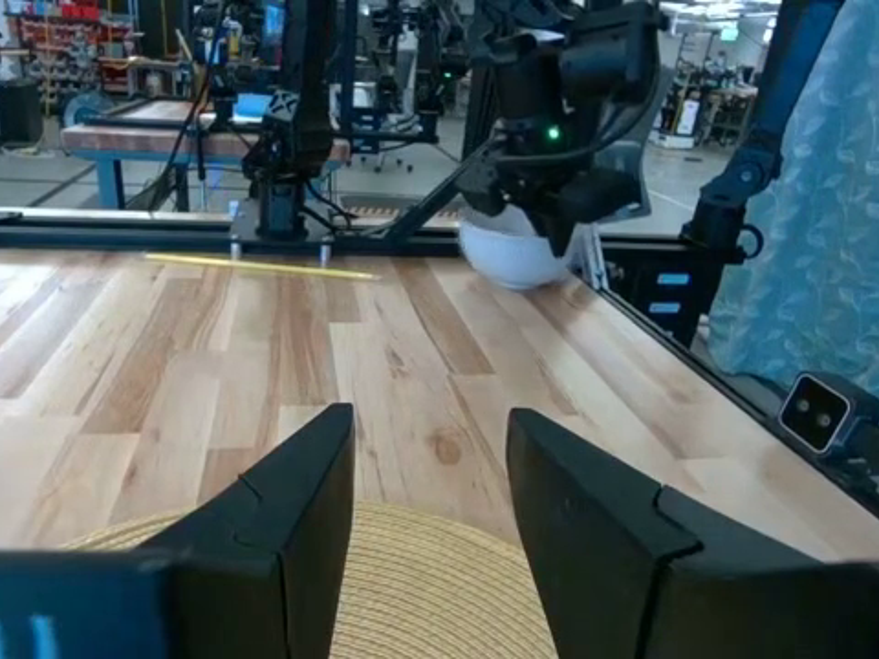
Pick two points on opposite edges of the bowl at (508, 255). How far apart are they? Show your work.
True size ≈ 13.4 cm
Opposite edges: (462, 218), (560, 279)
Size in the image = √((560 - 462)² + (279 - 218)²) = 115 px
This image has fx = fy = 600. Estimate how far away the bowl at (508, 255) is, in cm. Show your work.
Depth = focal length × true size / size in the image = 600 × 13.4 / 115 = 69.9 cm
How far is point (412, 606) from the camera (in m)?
0.287
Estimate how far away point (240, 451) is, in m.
0.390
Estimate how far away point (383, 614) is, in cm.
28.3
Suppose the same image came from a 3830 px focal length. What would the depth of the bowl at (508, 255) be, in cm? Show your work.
Depth = focal length × true size / size in the image = 3830 × 13.4 / 115 = 446.3 cm
